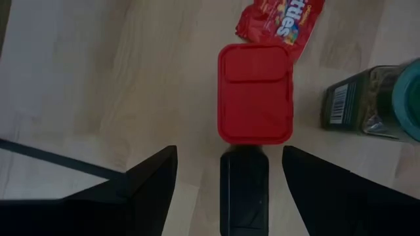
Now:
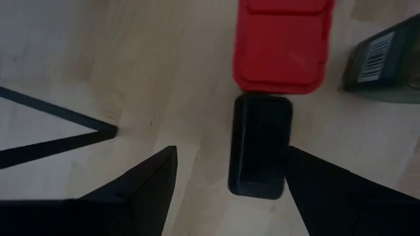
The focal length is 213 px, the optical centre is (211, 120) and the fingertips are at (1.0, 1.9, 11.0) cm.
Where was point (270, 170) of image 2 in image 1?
[255, 218]
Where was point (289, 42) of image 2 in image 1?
[261, 104]
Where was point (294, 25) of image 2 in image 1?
[263, 90]
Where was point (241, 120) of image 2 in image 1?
[227, 176]
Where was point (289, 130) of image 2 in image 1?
[267, 182]
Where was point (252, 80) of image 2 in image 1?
[234, 136]
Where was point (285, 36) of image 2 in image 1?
[257, 99]
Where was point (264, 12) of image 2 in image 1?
[238, 81]
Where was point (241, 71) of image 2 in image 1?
[224, 130]
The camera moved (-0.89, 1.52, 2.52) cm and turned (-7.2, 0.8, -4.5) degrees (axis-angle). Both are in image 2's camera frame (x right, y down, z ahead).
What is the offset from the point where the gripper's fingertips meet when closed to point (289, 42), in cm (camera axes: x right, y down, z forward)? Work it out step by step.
Match in image 1: (261, 104)
Lens distortion: small
With the camera's turn undone = (261, 104) rotated by (7.2, -0.8, 4.5) degrees = (261, 81)
Shift in y = 81 - 42 = 39 px
Pixels from centre = 81 - 120 = -39 px
Depth = (focal length · move down - pixels from centre · move ahead) / shift = (213 · 1.52 - (-39) · 2.52) / 39 = (323.76 - (-98.28)) / 39 = 422.04 / 39 = 10.8 cm
Right of the camera = (x - centre x) · depth / focal length = (289 - 211) · 10.8 / 213 = 4.0 cm
Down from the camera = (y - centre y) · depth / focal length = (42 - 120) · 10.8 / 213 = -4.0 cm
From the fingertips = (right, down, depth) - fingertips = (4.0, -4.0, 10.8) - (1.0, 1.9, 11.0) = (3.0, -5.9, -0.2) cm
Between the fingers? no
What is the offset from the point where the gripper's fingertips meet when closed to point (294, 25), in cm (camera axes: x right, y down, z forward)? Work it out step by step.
Match in image 1: (263, 90)
Lens distortion: small
With the camera's turn undone = (263, 90) rotated by (7.2, -0.8, 4.5) degrees = (264, 66)
Shift in y = 66 - 25 = 41 px
Pixels from centre = 66 - 120 = -54 px
Depth = (focal length · move down - pixels from centre · move ahead) / shift = (213 · 1.52 - (-54) · 2.52) / 41 = (323.76 - (-136.08)) / 41 = 459.84 / 41 = 11.2 cm
Right of the camera = (x - centre x) · depth / focal length = (294 - 211) · 11.2 / 213 = 4.4 cm
Down from the camera = (y - centre y) · depth / focal length = (25 - 120) · 11.2 / 213 = -5.0 cm
From the fingertips = (right, down, depth) - fingertips = (4.4, -5.0, 11.2) - (1.0, 1.9, 11.0) = (3.4, -6.9, 0.2) cm
Between the fingers? no
